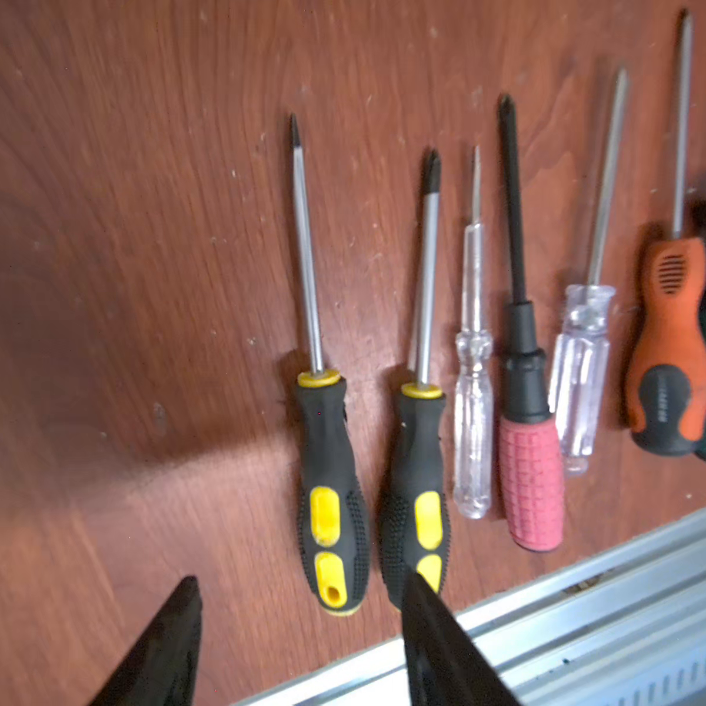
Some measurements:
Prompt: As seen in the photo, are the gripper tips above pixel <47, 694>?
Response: Yes.

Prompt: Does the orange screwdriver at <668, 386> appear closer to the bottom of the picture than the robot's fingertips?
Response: No.

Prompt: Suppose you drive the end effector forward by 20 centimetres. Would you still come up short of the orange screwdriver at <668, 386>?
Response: no

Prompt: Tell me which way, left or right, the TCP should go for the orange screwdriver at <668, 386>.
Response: For the orange screwdriver at <668, 386>, it's right.

